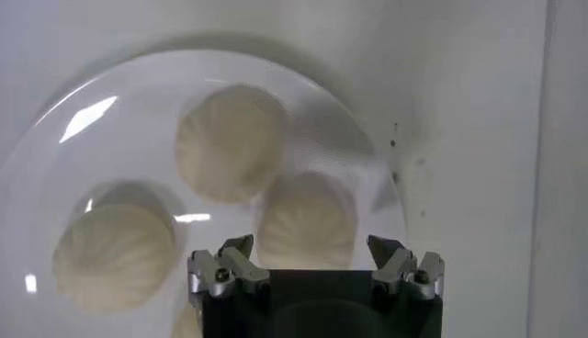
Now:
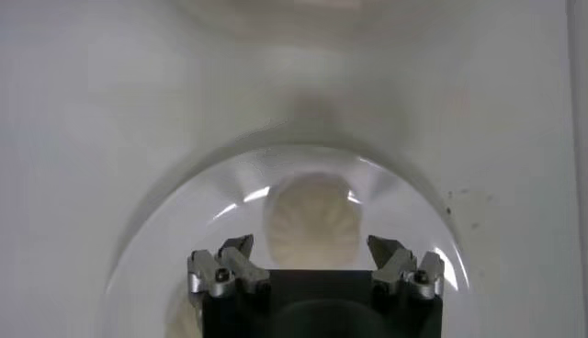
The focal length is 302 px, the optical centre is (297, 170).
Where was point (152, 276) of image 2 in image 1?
[49, 189]
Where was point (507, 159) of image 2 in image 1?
[464, 90]
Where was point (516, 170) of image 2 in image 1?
[473, 103]
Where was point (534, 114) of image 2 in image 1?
[500, 41]
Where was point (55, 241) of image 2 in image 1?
out of view
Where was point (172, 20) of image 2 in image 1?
out of view
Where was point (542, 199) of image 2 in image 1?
[499, 138]
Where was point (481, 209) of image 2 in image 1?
[430, 144]
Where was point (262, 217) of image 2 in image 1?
[176, 134]
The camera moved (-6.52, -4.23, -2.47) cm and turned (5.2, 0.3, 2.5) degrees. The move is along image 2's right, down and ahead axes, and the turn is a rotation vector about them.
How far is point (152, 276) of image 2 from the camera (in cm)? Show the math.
Match in image 1: (49, 189)
Lens distortion: small
Corrected for the turn = (49, 189) rotated by (-5.2, -0.3, -2.5) degrees = (45, 228)
Shift in x = 45 - 152 = -107 px
Pixels from centre = 45 - 297 = -252 px
Depth = (focal length * move right - pixels from centre * move ahead) / shift = (302 * (-6.52) - (-252) * (-2.47)) / (-107) = (-1969.04 - 622.44) / (-107) = -2591.48 / (-107) = 24.2 cm
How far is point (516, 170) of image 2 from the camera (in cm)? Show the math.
Match in image 1: (473, 103)
Lens distortion: small
Corrected for the turn = (473, 103) rotated by (-5.2, -0.3, -2.5) degrees = (466, 124)
Shift in x = 466 - 516 = -50 px
Pixels from centre = 466 - 297 = 169 px
Depth = (focal length * move right - pixels from centre * move ahead) / shift = (302 * (-6.52) - 169 * (-2.47)) / (-50) = (-1969.04 - (-417.43)) / (-50) = -1551.61 / (-50) = 31.0 cm
